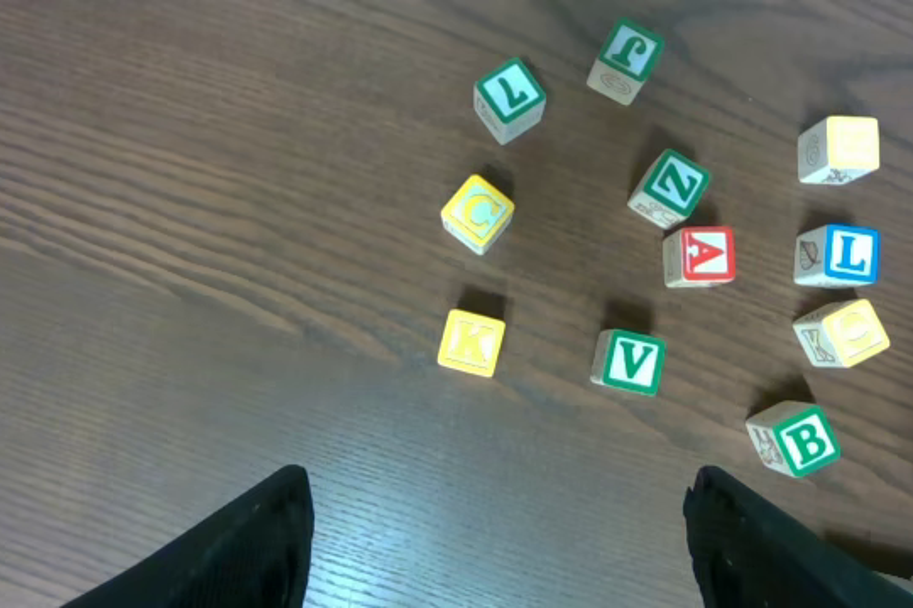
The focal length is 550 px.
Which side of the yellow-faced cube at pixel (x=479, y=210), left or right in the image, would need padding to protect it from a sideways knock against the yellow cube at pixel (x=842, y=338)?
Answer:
right
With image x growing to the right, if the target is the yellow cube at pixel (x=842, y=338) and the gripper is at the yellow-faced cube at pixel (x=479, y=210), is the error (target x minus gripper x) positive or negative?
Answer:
positive
